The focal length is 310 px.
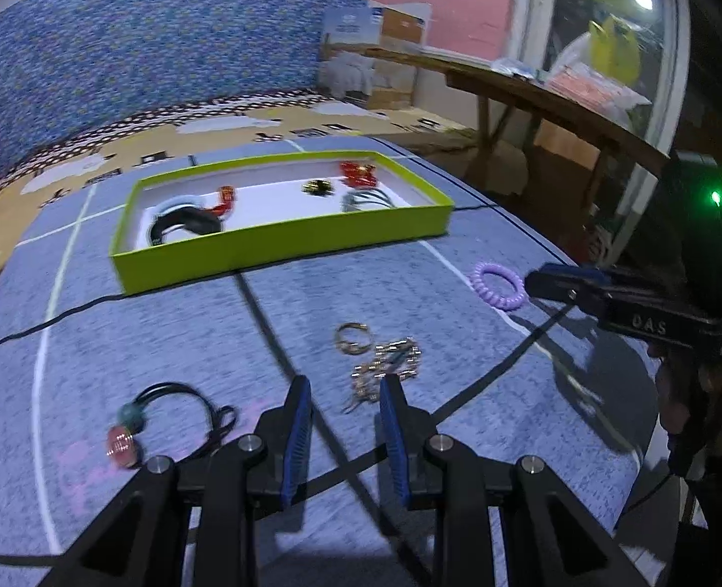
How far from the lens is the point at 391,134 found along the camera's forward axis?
856 mm

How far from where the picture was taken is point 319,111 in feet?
3.526

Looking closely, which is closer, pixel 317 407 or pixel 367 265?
pixel 317 407

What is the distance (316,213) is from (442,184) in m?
0.205

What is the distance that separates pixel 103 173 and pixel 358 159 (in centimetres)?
61.7

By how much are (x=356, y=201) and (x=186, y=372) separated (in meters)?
0.227

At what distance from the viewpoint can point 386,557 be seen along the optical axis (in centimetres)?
8.9

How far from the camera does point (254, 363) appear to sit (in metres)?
0.151

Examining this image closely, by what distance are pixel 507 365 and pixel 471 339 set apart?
0.096 feet

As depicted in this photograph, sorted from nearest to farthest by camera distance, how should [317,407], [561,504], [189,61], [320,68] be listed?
[561,504] < [317,407] < [189,61] < [320,68]

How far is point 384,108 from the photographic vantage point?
1.242m

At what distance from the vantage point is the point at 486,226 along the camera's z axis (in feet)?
1.033

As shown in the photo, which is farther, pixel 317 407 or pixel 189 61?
pixel 189 61

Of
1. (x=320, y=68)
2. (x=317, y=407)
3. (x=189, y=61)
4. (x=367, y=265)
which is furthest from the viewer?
(x=320, y=68)

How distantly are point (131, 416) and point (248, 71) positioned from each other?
5.029ft

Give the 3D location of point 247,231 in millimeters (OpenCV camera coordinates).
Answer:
(-72, -40, 186)

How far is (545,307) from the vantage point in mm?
227

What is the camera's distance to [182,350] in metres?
0.148

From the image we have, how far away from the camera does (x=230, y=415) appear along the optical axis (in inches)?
4.98

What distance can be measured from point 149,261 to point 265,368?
0.341 feet

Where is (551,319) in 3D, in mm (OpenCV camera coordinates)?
(155, 20, 215)

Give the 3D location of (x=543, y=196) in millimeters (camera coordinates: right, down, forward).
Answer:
(776, -413, 1100)

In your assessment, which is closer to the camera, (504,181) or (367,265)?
(367,265)
